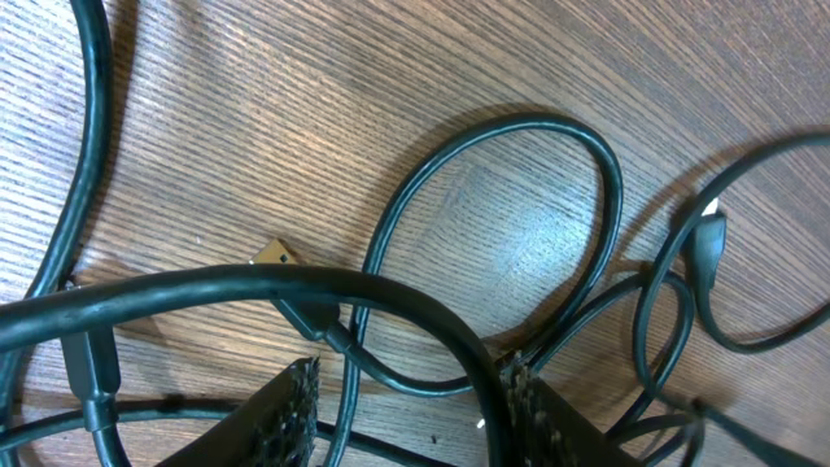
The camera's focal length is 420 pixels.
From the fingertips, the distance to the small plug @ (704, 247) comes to 15.8cm.
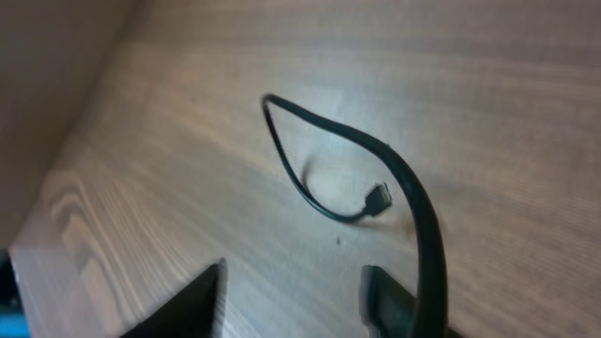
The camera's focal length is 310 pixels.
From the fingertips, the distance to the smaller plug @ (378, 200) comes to 15.2cm.
